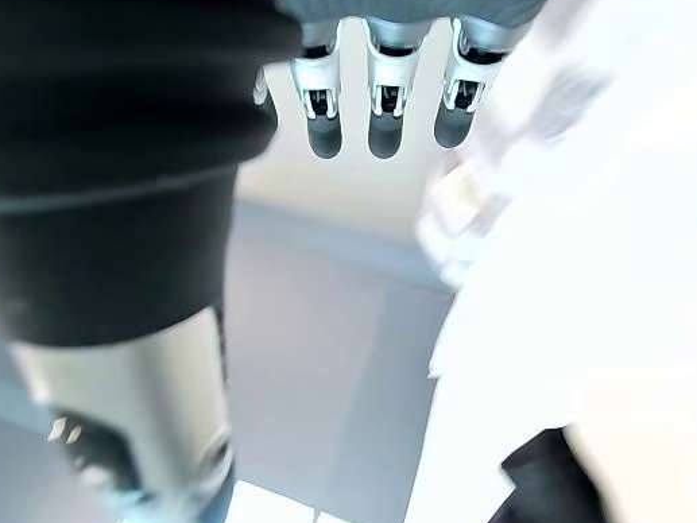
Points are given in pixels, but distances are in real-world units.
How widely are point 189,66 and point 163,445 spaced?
0.056m

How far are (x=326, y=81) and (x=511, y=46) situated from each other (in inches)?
2.66

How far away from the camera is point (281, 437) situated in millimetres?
1333

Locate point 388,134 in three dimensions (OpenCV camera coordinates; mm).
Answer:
(19, -61, 192)

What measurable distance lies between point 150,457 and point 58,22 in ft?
0.198

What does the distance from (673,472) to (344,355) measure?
1190 mm

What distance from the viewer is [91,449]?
64 mm

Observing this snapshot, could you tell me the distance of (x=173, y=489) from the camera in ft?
0.230

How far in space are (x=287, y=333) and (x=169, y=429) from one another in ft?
4.525

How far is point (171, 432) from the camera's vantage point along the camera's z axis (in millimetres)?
66

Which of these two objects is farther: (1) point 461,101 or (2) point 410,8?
(1) point 461,101

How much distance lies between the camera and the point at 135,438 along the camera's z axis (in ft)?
0.210

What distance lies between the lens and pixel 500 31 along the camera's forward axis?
0.101 meters

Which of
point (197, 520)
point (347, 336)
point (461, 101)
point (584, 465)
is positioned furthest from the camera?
point (347, 336)

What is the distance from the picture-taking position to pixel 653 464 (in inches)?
10.17

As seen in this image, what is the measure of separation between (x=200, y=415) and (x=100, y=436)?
0.014 metres

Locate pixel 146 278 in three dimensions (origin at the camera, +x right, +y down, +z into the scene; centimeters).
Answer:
(-2.7, 0.2, 5.5)

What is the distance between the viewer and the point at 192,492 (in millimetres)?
72

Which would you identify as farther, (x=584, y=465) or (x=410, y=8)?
(x=584, y=465)

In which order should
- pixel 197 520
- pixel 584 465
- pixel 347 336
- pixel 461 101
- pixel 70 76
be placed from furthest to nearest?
pixel 347 336, pixel 584 465, pixel 461 101, pixel 197 520, pixel 70 76

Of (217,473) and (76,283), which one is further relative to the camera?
(217,473)

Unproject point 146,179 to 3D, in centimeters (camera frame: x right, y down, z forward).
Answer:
(-2.4, -1.0, 4.9)

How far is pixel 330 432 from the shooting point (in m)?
1.337
